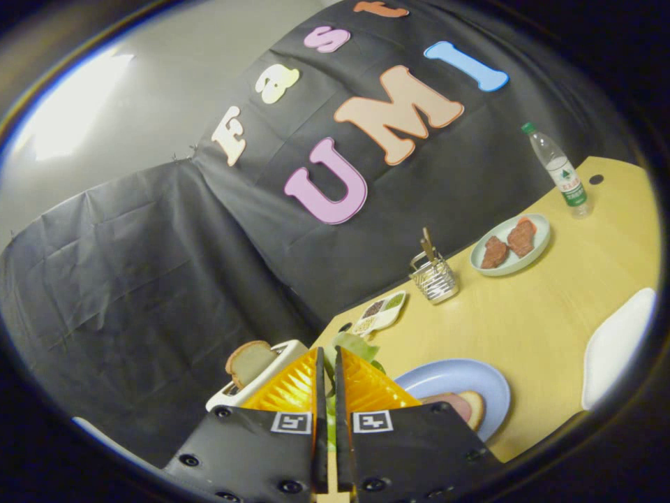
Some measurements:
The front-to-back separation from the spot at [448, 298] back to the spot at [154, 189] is 44.3 cm.
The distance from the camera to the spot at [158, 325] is 62.1 cm.
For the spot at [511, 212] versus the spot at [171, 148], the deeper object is the spot at [171, 148].
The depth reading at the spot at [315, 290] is 107.8 cm.
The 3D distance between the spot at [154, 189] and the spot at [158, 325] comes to 84.3 cm.
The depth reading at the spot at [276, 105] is 84.1 cm.
